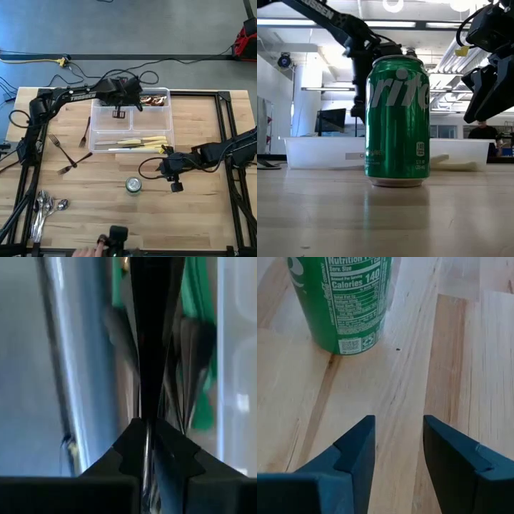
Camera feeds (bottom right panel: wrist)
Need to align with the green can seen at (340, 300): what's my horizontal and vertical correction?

left 0.033 m and up 0.055 m

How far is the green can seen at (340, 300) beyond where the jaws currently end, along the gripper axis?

0.046 m

